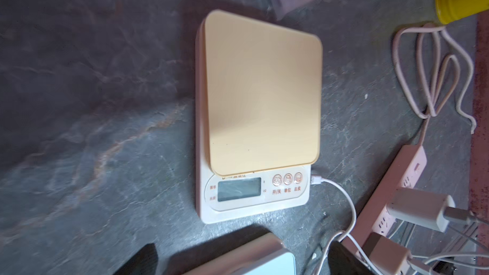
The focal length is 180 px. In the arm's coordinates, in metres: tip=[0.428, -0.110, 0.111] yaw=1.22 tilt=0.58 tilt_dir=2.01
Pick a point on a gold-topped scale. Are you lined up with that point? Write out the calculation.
Gold-topped scale: at (259, 101)
Going straight down, the gripper lands at: (206, 203)
Offset right in the image ≈ 0.045 m
Offset up in the image ≈ 0.087 m
Image right, in the arm's axes = (cos(yaw), sin(yaw)) = (cos(1.22), sin(1.22)) = (0.344, 0.939)
Image up, in the arm's axes = (-sin(yaw), cos(yaw)) = (-0.939, 0.344)
Move = offset right × image right + offset up × image up = 0.045 × (0.344, 0.939) + 0.087 × (-0.939, 0.344) = (-0.066, 0.072) m
New position = tip + move = (0.428, -0.110) + (-0.066, 0.072) = (0.362, -0.038) m
Distance to move = √((-0.066)² + 0.072²) = 0.098 m
Lined up (within 0.02 m)? 0.098 ≥ 0.02, so no
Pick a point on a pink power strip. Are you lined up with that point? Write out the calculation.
Pink power strip: at (384, 192)
Going straight down, the gripper lands at: (206, 203)
Offset right in the image ≈ 0.296 m
Offset up in the image ≈ -0.029 m, after correcting for the viewing angle (in raw pixels, the point is above the landing spot)
Image right, in the arm's axes = (cos(yaw), sin(yaw)) = (cos(1.22), sin(1.22)) = (0.344, 0.939)
Image up, in the arm's axes = (-sin(yaw), cos(yaw)) = (-0.939, 0.344)
Move = offset right × image right + offset up × image up = 0.296 × (0.344, 0.939) + (-0.029) × (-0.939, 0.344) = (0.129, 0.268) m
New position = tip + move = (0.428, -0.110) + (0.129, 0.268) = (0.557, 0.158) m
Distance to move = √(0.129² + 0.268²) = 0.297 m
Lined up (within 0.02 m)? 0.297 ≥ 0.02, so no
